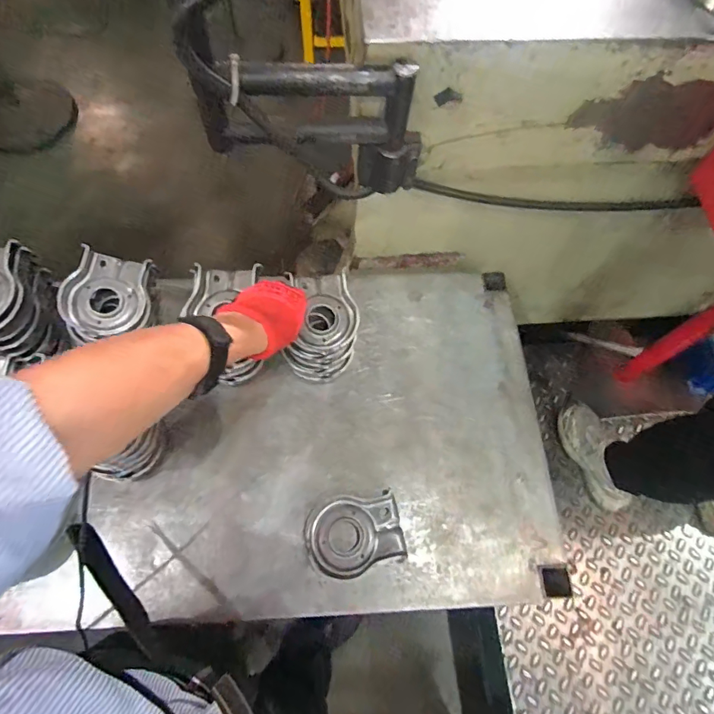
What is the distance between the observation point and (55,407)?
10.08 inches

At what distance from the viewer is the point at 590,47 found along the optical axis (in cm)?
42.1

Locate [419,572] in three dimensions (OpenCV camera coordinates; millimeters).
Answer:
(82, 284, 563)

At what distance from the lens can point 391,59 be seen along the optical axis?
0.412 m

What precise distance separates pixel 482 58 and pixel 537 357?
3.095 ft

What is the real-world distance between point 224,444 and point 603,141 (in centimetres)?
64.8

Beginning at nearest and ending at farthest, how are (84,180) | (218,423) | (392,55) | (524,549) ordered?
1. (392,55)
2. (524,549)
3. (218,423)
4. (84,180)

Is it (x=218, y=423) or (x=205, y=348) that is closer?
(x=205, y=348)

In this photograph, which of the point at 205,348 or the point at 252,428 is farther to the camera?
the point at 252,428

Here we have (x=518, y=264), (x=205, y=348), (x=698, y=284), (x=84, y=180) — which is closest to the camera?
(x=205, y=348)

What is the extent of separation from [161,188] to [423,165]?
189.4 cm

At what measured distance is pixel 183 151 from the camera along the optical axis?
1.919 meters

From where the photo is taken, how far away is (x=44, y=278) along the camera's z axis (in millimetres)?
615

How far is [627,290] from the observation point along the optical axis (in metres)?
0.968

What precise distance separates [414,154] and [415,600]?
1.802 ft

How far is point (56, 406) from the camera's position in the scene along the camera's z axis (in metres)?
0.257

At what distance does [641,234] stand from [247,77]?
0.739 meters

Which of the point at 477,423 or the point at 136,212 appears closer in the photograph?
the point at 477,423

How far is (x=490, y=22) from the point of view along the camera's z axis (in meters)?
0.426

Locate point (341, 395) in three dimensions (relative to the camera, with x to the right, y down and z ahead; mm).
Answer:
(-24, 59, 652)

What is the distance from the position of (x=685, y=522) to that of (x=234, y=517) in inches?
41.38

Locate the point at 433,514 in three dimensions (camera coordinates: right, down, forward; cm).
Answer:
(10.6, 21.8, 59.4)

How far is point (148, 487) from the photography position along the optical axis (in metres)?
0.586
